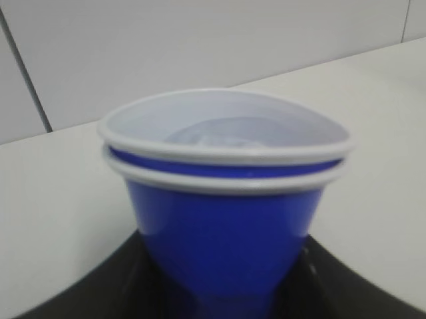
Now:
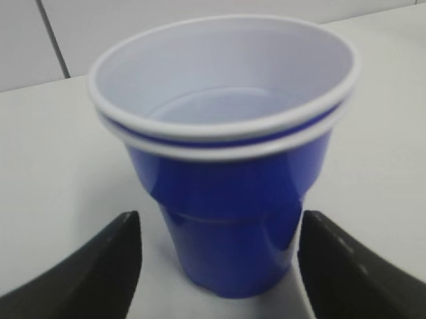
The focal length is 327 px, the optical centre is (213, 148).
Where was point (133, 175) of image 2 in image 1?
hidden
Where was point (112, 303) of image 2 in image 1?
on the gripper
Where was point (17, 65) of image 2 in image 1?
out of view
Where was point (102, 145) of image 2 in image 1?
[82, 213]
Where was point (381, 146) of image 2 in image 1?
[381, 209]
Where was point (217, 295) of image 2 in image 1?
out of view
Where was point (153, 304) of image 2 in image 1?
out of view
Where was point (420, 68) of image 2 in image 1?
[413, 115]
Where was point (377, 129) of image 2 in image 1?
[375, 188]
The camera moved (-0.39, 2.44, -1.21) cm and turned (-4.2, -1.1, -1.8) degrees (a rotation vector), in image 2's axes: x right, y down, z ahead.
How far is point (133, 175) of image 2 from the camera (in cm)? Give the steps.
Same point in image 1: hidden, so can't triangulate
Depth ≈ 19.1 cm
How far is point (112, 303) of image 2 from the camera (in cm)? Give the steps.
Same point in image 1: it moves with the camera, so can't triangulate
Depth ≈ 9.3 cm
